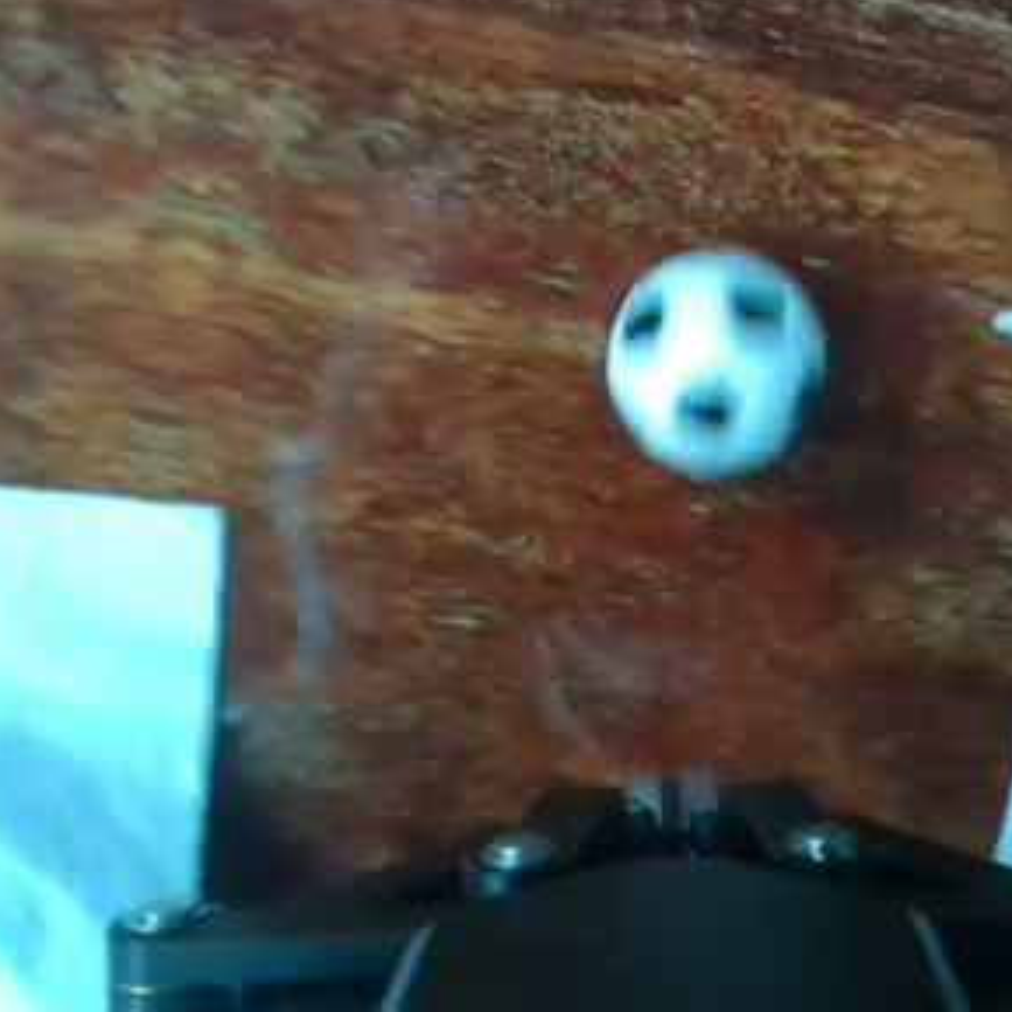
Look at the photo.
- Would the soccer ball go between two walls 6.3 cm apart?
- Yes.
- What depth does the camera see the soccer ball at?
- The depth of the soccer ball is 24.2 cm.
